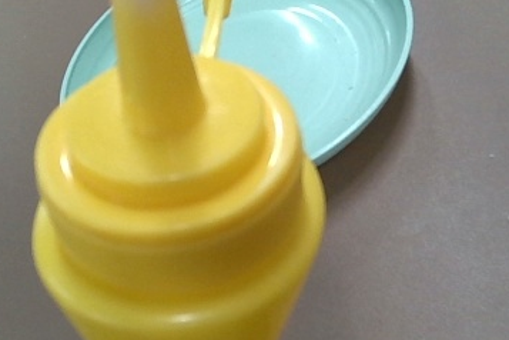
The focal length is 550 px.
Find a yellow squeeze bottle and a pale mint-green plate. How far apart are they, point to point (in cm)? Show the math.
Yellow squeeze bottle: at (178, 217), depth ≈ 6.9 cm
Pale mint-green plate: at (318, 22), depth ≈ 32.4 cm
Offset across the image ≈ 10.5 cm
Depth offset = 32.4 - 6.9 = 25.5 cm
Total distance = sqrt(offset across the image^2 + depth offset^2) = sqrt(10.5^2 + 25.5^2) = 27.6 cm
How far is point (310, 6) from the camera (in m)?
0.334
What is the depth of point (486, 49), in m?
0.285
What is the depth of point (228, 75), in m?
0.081
